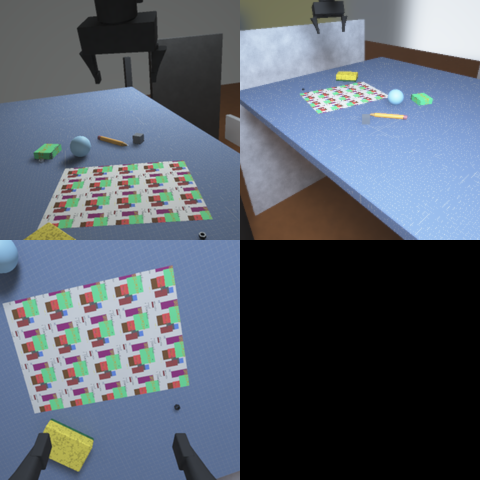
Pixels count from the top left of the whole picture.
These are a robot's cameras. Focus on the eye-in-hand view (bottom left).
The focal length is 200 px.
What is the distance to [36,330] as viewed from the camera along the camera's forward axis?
13.79 inches

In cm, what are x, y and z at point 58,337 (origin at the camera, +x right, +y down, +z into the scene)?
(-11.1, -4.0, 35.3)

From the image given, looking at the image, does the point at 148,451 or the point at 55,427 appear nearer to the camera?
the point at 55,427

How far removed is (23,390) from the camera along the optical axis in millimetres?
371

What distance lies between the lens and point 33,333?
351 millimetres

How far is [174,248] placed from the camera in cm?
33.0

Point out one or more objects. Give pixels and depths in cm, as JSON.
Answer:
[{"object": "nut", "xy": [177, 408], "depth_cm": 38.0}, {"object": "sponge", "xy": [68, 445], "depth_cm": 36.2}]

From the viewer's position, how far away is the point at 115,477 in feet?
1.342

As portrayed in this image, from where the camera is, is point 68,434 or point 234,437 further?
point 234,437

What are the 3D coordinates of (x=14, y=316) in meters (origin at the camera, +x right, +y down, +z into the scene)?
(-0.186, -0.076, 0.345)

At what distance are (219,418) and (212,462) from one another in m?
0.094

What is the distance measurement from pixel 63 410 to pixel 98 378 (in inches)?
3.66

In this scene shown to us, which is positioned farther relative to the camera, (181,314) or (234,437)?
(234,437)

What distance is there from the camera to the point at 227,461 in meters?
0.405

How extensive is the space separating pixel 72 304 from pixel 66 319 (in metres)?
0.027

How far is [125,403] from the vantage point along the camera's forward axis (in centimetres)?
37.9

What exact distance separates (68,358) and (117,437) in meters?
0.180

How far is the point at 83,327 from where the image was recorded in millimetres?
351
